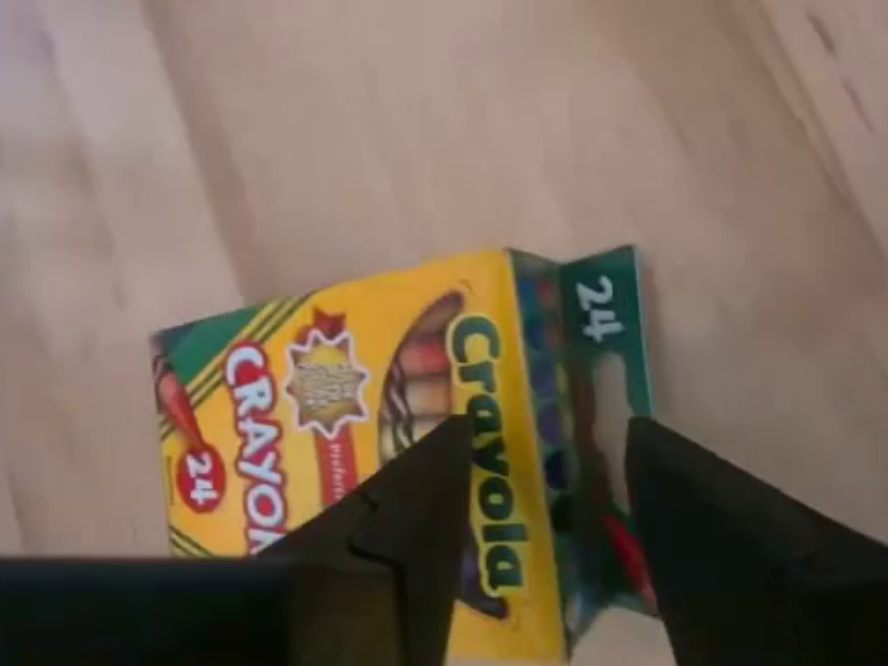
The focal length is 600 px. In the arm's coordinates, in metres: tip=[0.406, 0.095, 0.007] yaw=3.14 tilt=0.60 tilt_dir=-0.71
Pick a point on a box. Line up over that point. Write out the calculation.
Box: at (309, 380)
Spot straight below the gripper: (561, 437)
Offset right in the image ≈ -0.050 m
Offset up in the image ≈ 0.010 m
Image right, in the arm's axes = (cos(yaw), sin(yaw)) = (cos(3.14), sin(3.14)) = (-1.000, 0.002)
Image up, in the arm's axes = (-sin(yaw), cos(yaw)) = (-0.002, -1.000)
Move = offset right × image right + offset up × image up = -0.050 × (-1.000, 0.002) + 0.010 × (-0.002, -1.000) = (0.050, -0.010) m
New position = tip + move = (0.406, 0.095) + (0.050, -0.010) = (0.456, 0.085) m
Length of the move = √(0.050² + (-0.010)²) = 0.051 m
Lined up already (within 0.02 m)? 0.051 ≥ 0.02, so no
